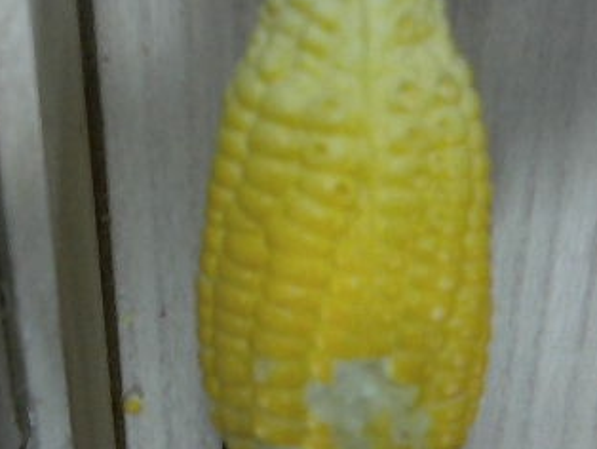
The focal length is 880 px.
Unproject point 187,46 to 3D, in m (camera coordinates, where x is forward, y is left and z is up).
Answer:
(0.166, 0.021, 0.034)

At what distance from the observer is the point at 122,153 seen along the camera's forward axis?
0.173m

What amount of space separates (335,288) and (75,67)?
73 millimetres

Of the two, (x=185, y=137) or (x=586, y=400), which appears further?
(x=586, y=400)

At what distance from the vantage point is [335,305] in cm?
11.3

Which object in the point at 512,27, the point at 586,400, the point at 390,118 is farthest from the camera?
the point at 586,400

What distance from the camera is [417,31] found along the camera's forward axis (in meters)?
0.107

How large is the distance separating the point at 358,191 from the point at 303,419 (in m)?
0.032

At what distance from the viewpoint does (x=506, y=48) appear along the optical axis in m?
0.171

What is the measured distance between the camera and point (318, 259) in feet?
0.369

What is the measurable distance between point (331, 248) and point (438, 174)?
1.6 centimetres

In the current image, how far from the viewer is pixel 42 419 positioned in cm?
15.1

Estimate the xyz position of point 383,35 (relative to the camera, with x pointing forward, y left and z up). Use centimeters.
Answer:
(10.6, -1.0, 2.3)

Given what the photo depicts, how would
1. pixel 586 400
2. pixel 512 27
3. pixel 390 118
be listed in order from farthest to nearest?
pixel 586 400
pixel 512 27
pixel 390 118

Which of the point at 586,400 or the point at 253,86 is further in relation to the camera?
the point at 586,400

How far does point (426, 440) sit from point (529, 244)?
79 mm

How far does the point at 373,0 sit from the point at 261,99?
0.062ft

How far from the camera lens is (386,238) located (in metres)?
0.111

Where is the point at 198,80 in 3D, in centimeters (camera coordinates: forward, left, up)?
(16.9, 1.9, 2.8)

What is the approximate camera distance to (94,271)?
0.572 ft

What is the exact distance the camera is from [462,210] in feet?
0.376

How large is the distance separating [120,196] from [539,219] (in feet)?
0.286

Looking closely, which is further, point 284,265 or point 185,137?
point 185,137
